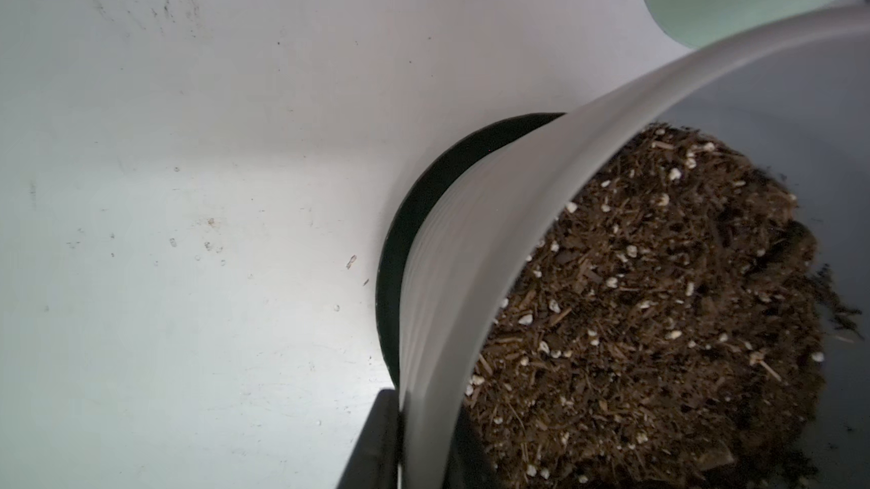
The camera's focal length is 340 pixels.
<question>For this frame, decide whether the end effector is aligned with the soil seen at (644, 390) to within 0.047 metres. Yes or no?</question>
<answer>No.</answer>
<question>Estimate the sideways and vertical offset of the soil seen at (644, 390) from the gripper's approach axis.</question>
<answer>Right by 0.097 metres, down by 0.043 metres.</answer>
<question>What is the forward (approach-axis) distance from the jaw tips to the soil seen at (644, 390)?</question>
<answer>0.037 metres.</answer>
